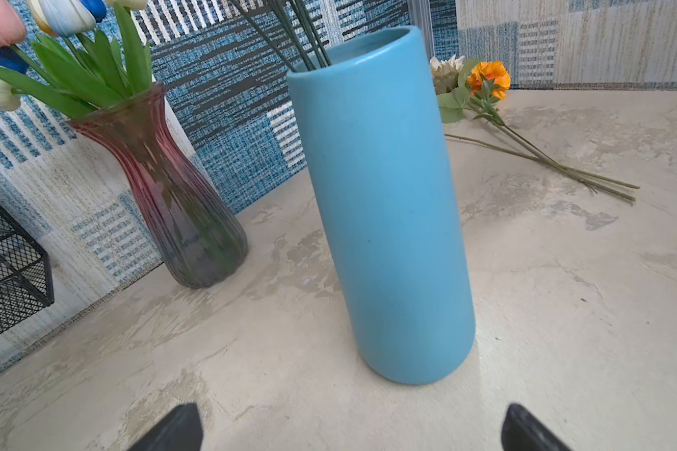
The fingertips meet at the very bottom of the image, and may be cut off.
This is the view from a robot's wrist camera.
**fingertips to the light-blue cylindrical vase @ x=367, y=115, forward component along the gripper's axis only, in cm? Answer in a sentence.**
Only counting the approach direction, the light-blue cylindrical vase @ x=367, y=115 is forward of the fingertip plane by 9.6cm.

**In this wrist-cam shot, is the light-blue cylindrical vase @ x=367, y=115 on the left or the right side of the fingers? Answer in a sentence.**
Relative to my fingers, the light-blue cylindrical vase @ x=367, y=115 is on my right.

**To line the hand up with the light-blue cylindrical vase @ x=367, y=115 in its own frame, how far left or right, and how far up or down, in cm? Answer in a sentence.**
To center the light-blue cylindrical vase @ x=367, y=115 on the tool axis, the gripper moves 1.1cm to the right and 6.5cm up.

